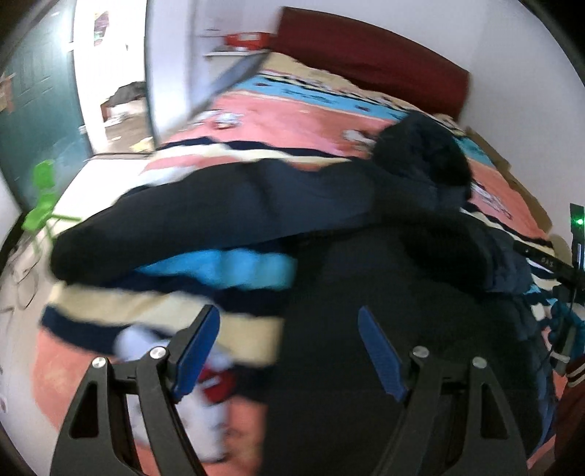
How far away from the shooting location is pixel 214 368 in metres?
0.173

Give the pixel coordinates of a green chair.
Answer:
(44, 198)

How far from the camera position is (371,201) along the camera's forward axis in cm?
32.5

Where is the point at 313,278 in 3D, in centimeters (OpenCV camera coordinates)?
(2.6, 3.3, 23.9)

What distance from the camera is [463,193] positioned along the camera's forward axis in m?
0.408

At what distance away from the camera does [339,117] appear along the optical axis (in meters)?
0.723

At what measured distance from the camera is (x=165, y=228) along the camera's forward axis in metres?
0.227

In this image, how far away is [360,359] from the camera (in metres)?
0.170

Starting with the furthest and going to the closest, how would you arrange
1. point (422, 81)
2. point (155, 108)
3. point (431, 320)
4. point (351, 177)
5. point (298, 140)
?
point (422, 81)
point (155, 108)
point (298, 140)
point (351, 177)
point (431, 320)

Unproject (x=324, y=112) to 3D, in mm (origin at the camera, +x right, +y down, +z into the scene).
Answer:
(127, -493, 716)

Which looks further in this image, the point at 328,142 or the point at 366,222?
the point at 328,142

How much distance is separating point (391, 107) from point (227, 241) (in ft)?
4.271

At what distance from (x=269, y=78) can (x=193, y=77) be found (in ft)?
1.384

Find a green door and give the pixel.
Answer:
(33, 92)

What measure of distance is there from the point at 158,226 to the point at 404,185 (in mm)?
410

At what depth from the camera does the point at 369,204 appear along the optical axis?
0.318m

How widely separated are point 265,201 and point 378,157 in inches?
12.97

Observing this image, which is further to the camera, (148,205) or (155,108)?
(155,108)

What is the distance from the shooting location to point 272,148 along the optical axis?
0.445 m
